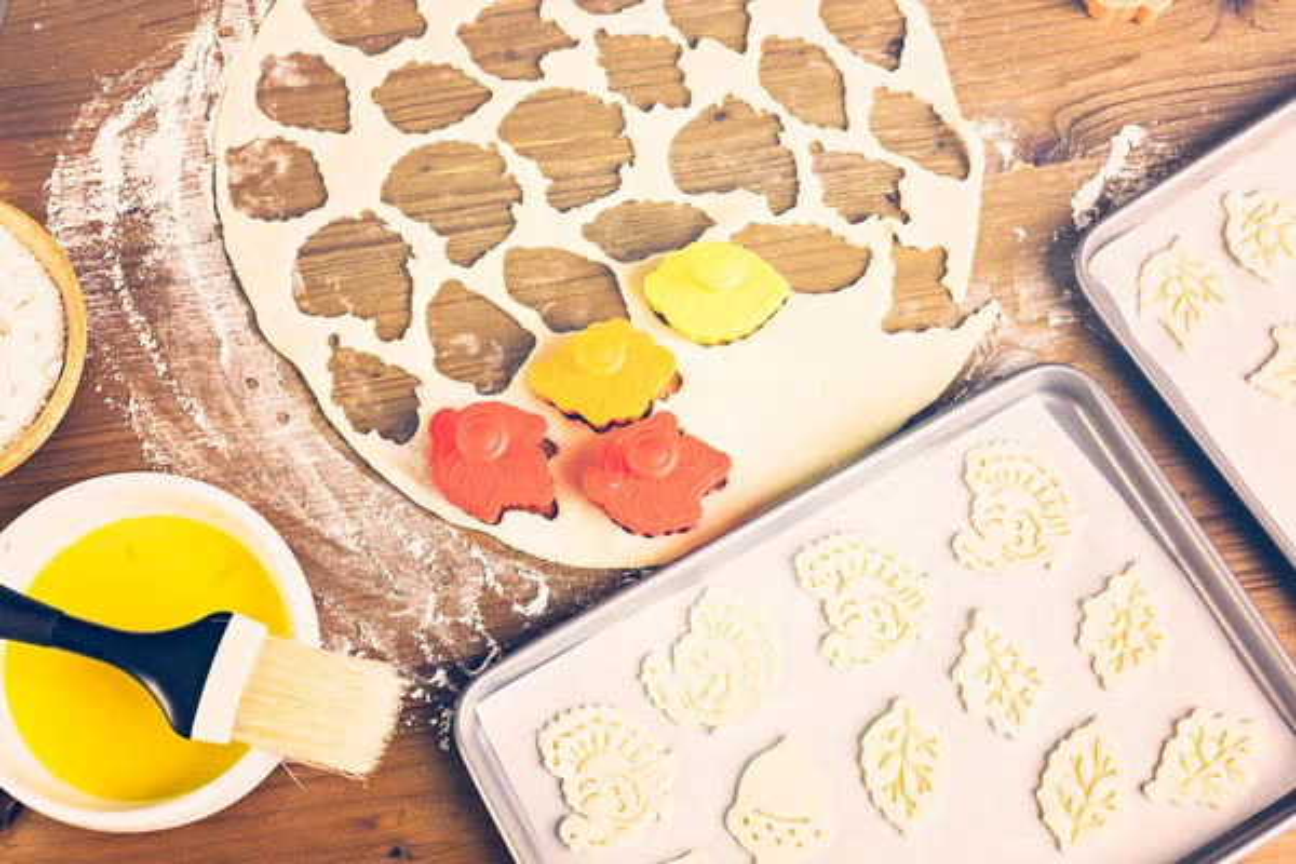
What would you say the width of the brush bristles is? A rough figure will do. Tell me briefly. The true width of the brush bristles is 4 cm.
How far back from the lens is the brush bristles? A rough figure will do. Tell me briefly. The camera sees the brush bristles at a depth of 58 cm.
